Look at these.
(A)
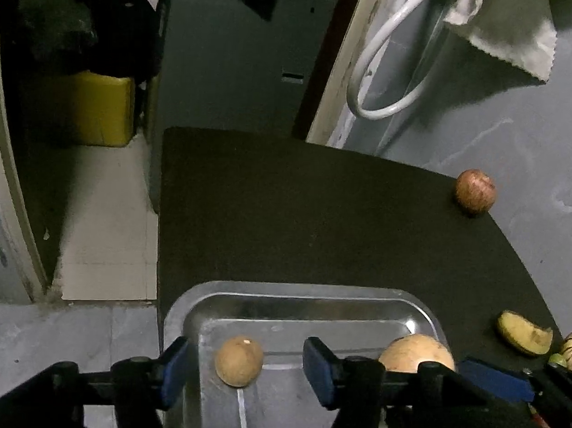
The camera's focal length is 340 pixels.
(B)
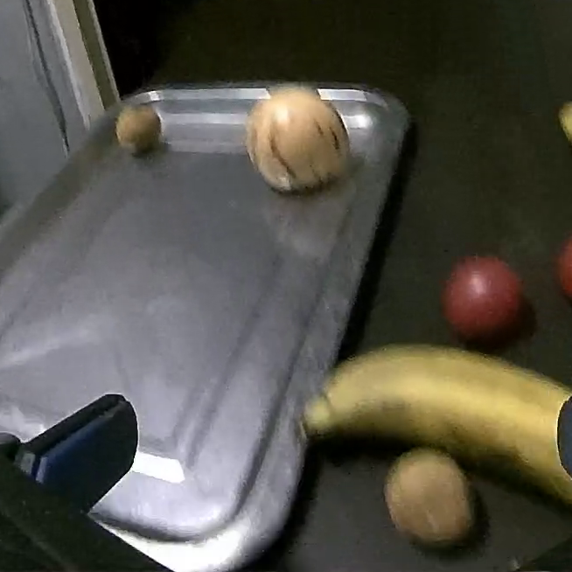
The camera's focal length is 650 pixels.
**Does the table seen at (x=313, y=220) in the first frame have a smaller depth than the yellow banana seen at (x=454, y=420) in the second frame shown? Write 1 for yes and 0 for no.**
0

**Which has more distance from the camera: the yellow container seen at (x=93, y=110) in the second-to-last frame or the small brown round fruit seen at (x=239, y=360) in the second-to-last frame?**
yellow container

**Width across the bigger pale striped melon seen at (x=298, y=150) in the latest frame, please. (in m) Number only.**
0.052

